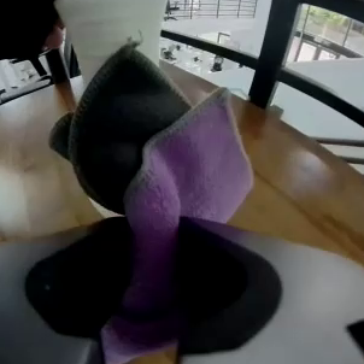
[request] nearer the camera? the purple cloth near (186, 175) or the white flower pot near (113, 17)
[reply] the white flower pot
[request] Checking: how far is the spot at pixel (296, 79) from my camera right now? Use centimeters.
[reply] around 33.5cm
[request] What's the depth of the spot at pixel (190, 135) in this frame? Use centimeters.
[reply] around 9.4cm
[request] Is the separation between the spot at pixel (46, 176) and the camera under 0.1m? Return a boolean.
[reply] false
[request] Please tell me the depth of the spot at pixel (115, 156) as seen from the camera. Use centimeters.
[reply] around 8.5cm
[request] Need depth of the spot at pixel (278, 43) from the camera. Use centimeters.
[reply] around 30.1cm
